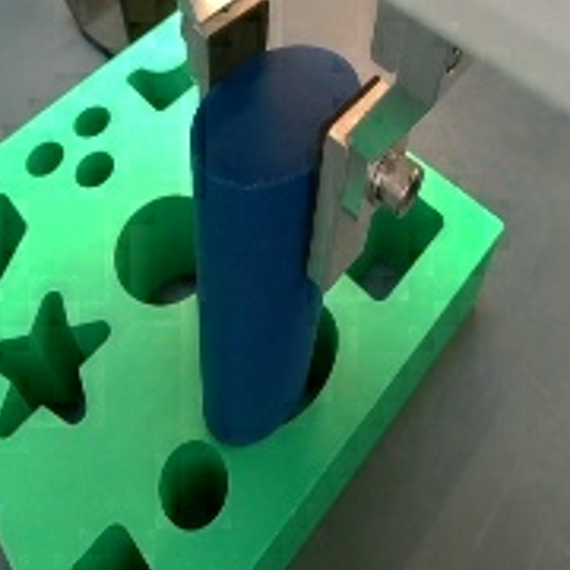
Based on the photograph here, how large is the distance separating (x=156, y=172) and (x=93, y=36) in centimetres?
19.0

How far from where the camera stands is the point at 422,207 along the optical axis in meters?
0.252

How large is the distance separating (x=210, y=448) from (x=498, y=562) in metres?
0.132

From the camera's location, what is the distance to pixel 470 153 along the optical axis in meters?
0.333

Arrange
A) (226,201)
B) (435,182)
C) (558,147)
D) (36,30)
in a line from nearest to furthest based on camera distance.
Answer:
(226,201) → (435,182) → (558,147) → (36,30)

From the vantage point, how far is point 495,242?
9.45 inches

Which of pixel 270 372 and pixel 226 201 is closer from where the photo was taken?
pixel 226 201

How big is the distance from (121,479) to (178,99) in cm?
17.1

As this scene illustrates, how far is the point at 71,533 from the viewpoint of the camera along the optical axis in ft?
0.574

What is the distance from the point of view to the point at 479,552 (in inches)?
8.67

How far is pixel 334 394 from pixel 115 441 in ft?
0.290

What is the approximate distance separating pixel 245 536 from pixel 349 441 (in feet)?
0.163

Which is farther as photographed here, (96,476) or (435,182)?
(435,182)

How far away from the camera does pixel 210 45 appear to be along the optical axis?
12.7 cm

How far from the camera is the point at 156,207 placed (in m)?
0.255

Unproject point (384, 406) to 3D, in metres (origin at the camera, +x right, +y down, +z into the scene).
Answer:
(0.043, 0.040, 0.218)

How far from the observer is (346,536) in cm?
22.3

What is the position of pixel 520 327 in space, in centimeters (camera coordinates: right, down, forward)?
(12.5, 1.7, 27.3)

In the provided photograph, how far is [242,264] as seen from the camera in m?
0.129

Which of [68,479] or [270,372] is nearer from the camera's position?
[270,372]

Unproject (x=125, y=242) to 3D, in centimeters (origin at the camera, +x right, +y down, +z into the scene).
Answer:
(-8.1, -1.6, 24.7)

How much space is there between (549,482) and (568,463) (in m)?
0.013

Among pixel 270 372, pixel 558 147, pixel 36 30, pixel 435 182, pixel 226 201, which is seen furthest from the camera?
pixel 36 30
